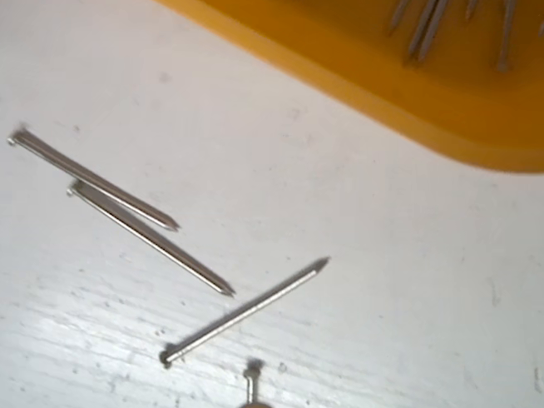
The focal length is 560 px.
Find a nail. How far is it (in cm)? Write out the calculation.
Location: (82, 190)
Edges: (71, 184), (234, 291)
Size in the image = sqrt((234 - 71)^2 + (291 - 184)^2) = 195 px
Physical size: about 7.4 cm
Distance from the camera = focal length * physical size / size in the image = 560 * 7.4 / 195 = 21.3 cm
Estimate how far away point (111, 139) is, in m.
0.215
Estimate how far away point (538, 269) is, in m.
0.193
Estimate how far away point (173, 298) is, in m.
0.217
